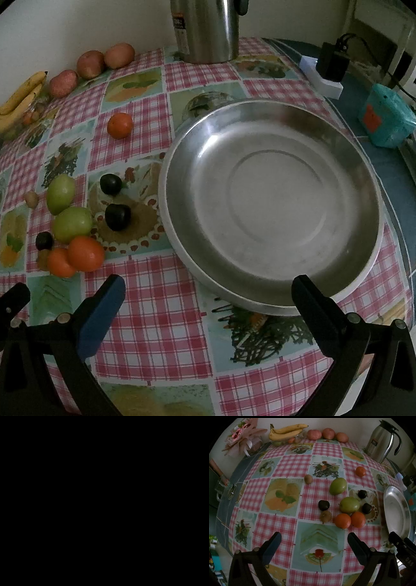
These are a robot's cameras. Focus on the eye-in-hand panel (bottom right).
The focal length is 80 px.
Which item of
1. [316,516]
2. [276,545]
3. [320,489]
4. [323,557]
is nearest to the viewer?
[276,545]

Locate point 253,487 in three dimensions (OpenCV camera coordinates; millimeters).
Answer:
(-224, -77, 222)

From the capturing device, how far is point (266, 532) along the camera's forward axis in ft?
0.568

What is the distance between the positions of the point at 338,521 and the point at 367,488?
0.541 feet

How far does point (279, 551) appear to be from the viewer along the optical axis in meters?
0.157

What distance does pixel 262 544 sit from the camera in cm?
15.9

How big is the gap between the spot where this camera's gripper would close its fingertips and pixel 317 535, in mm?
50

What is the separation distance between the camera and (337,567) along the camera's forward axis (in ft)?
0.462

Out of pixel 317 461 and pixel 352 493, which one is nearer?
pixel 352 493

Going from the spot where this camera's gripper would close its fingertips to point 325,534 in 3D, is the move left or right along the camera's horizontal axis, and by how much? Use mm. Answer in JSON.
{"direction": "right", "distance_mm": 27}

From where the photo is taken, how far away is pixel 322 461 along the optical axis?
0.247 meters

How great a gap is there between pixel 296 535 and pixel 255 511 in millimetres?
150

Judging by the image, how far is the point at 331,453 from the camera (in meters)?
0.262

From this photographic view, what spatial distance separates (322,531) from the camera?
0.177m

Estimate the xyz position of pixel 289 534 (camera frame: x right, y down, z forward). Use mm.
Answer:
(-56, 61, 173)

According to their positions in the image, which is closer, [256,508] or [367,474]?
[256,508]

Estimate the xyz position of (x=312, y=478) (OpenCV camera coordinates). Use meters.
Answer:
(-0.004, -0.083, 0.205)

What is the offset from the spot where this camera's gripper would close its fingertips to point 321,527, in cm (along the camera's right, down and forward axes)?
(1.7, 0.8, 4.9)

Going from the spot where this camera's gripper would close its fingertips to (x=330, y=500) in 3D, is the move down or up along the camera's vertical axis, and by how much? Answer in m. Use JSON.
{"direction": "up", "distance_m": 0.057}

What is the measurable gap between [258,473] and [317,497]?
0.267m

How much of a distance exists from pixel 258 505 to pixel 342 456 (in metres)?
0.358

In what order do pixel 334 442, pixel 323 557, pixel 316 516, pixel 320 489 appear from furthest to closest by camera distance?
pixel 334 442 → pixel 320 489 → pixel 316 516 → pixel 323 557

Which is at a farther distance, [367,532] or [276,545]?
[367,532]

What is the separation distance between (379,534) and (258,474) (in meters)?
0.476

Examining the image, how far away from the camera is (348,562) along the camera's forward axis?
144 mm

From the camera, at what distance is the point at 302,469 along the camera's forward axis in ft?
0.775

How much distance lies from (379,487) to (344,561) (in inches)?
10.97
